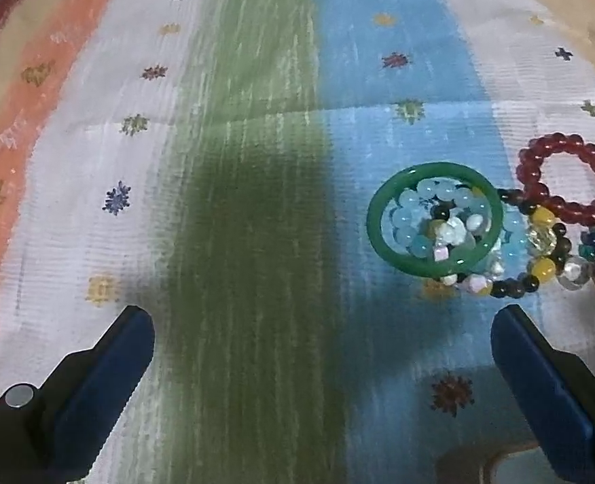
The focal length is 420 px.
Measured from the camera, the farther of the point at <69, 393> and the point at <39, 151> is the point at <39, 151>.
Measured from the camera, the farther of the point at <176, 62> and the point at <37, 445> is the point at <176, 62>.
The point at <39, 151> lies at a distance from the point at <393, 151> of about 261 millimetres.
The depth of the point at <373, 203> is 235 millimetres.
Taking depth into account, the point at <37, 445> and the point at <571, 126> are 323 millimetres apart.
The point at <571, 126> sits 241 millimetres from the camera.
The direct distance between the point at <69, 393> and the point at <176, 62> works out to 290 millimetres.
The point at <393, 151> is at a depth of 250 millimetres.
